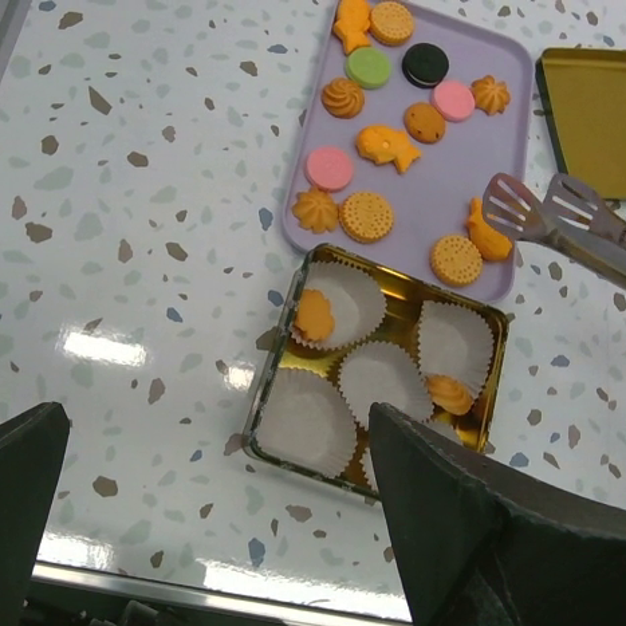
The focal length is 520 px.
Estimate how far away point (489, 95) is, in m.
0.52
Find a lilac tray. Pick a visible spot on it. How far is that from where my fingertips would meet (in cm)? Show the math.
Where the fingertips would meet: pixel (215, 412), depth ≈ 14.8 cm
Lilac tray: pixel (455, 168), depth ≈ 50.2 cm
Forward = object depth - fingertip depth = 50.2 - 14.8 = 35.4 cm
Right of the fingertips ≈ 21.2 cm
Down from the fingertips ≈ -17.7 cm
Straight-line distance = √(forward² + right² + down²) = √(35.4² + 21.2² + (-17.7)²) = 44.9 cm
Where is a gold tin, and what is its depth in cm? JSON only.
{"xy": [404, 291], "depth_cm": 42.5}
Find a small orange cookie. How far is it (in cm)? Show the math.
Location: (455, 258)
Edges: (437, 242), (474, 279)
Size in the image = √((474 - 437)² + (279 - 242)²) = 52 px
Physical size ≈ 4.6 cm
Distance = focal length · physical size / size in the image = 520 · 4.6 / 52 = 46.0 cm
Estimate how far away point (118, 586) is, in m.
0.37
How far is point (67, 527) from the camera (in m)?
0.38
